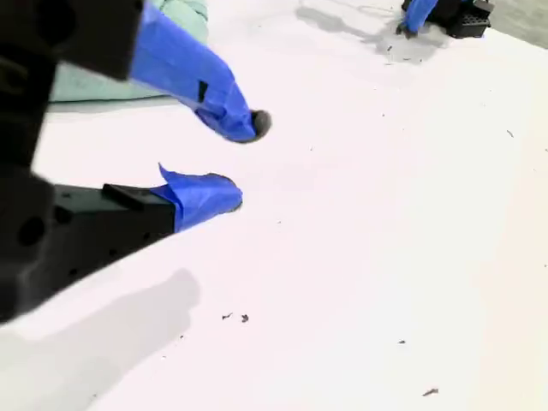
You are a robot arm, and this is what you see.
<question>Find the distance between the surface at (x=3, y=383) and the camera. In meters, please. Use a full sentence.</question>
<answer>Looking through the camera, the surface at (x=3, y=383) is about 0.121 meters away.</answer>
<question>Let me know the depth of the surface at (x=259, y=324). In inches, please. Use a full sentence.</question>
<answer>The camera is separated from the surface at (x=259, y=324) by 5.8 inches.</answer>
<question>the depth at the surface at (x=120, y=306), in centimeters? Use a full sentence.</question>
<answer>The camera sees the surface at (x=120, y=306) at a depth of 14.5 centimeters.</answer>
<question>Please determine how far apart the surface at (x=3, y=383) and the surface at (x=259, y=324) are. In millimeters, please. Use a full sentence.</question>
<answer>The distance separating the surface at (x=3, y=383) and the surface at (x=259, y=324) is roughly 84 millimeters.</answer>
